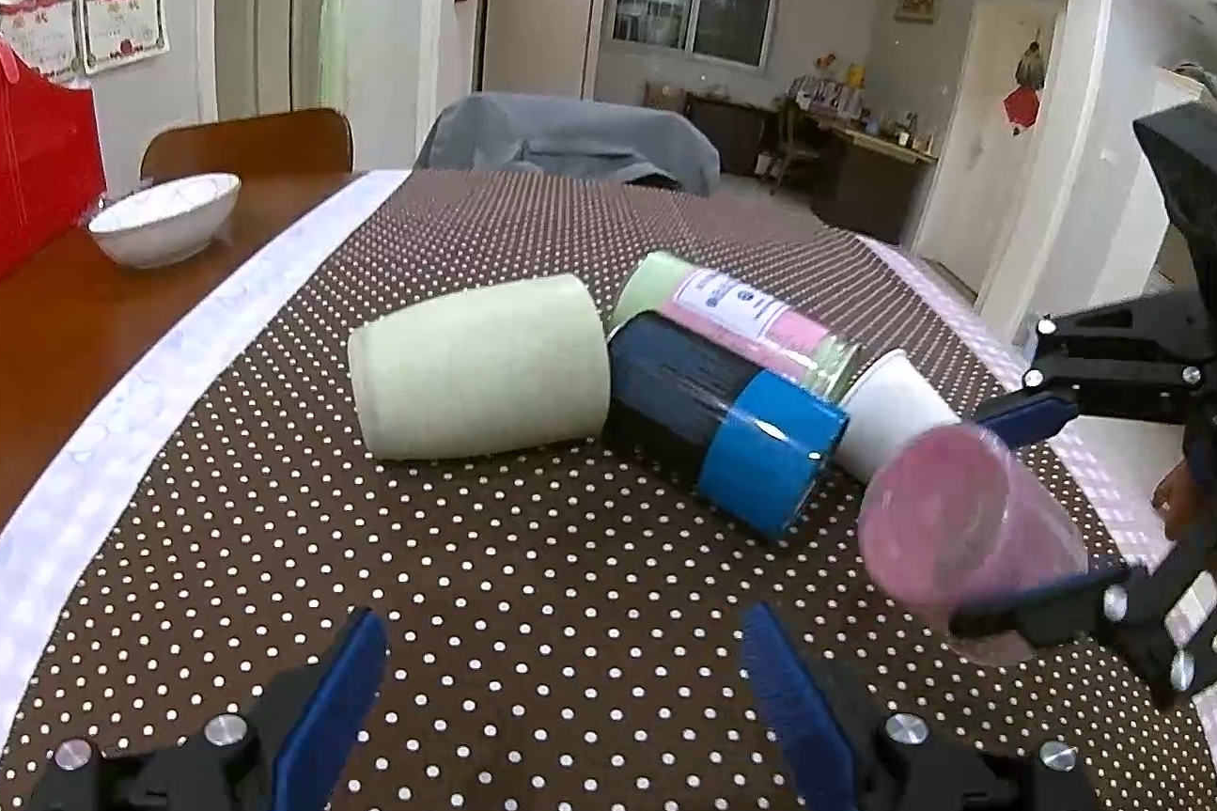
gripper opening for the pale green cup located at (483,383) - 7.4 centimetres
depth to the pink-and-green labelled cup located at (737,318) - 28.2 centimetres
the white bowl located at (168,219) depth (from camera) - 39.4 centimetres
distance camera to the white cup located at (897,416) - 24.5 centimetres
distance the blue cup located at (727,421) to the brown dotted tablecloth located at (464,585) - 12.1 centimetres
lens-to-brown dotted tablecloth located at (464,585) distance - 21.5 centimetres
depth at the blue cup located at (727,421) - 22.4 centimetres
